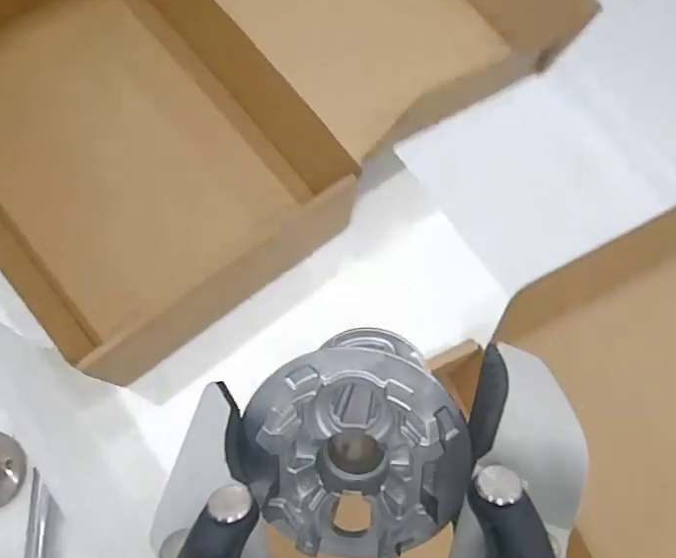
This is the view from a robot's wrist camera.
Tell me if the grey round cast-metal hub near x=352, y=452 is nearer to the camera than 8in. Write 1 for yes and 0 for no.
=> 1
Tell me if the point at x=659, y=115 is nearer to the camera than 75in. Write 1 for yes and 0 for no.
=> 1
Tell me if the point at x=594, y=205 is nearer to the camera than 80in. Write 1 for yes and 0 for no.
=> 1
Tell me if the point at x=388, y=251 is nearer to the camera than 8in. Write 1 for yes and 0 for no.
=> 0
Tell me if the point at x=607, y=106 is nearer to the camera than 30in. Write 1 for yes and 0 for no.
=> 0
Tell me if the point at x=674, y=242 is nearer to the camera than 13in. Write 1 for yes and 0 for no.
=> 1
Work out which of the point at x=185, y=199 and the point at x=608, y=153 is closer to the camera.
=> Of the two, the point at x=185, y=199 and the point at x=608, y=153, the one nearest the camera is the point at x=185, y=199.
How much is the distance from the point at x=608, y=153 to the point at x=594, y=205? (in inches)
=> The point at x=608, y=153 and the point at x=594, y=205 sit about 5.3in from each other.
